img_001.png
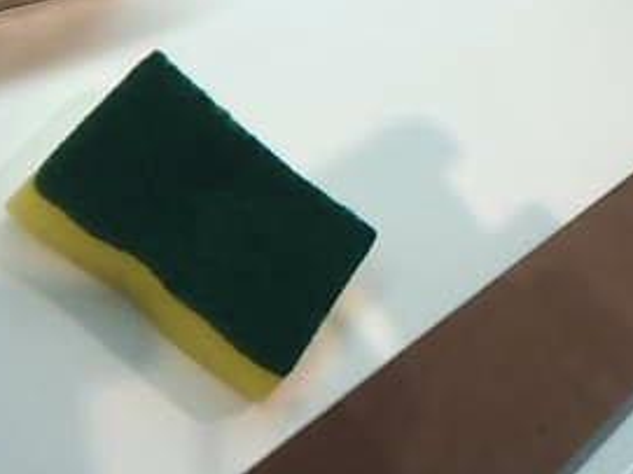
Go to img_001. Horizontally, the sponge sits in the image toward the left.
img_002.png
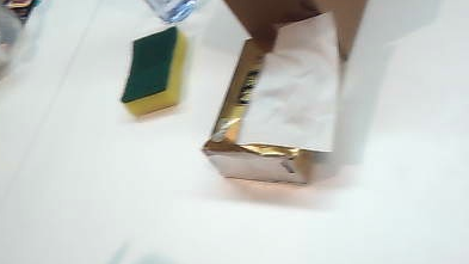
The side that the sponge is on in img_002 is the left.
